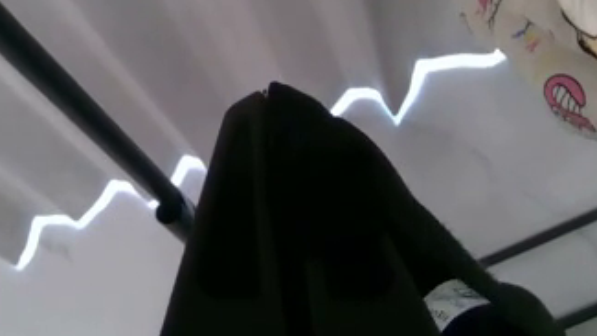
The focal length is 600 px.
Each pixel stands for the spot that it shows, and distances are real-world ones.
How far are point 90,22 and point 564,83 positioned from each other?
943 millimetres

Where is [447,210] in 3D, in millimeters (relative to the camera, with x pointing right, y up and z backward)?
(292, -83, -1255)

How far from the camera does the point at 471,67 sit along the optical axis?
1.389m

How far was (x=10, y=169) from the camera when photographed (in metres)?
1.357

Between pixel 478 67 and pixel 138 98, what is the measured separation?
0.779m

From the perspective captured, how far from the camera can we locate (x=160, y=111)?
146.1cm

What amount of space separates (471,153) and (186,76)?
0.642 m

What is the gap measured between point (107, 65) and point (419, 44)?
0.727 m

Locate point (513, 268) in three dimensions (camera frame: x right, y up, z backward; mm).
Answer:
(389, -184, -1174)

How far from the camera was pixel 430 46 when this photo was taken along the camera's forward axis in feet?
4.709

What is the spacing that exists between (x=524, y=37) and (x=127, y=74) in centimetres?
98.7

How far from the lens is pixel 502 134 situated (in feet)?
4.275

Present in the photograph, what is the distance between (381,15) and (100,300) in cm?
92.6

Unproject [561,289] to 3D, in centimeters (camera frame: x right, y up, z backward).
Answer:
(46.2, -21.4, -114.9)

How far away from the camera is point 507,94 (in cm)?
134.1

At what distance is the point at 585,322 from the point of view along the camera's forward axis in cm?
111.5

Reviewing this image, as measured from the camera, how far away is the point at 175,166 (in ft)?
4.964

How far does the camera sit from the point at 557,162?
4.113 ft
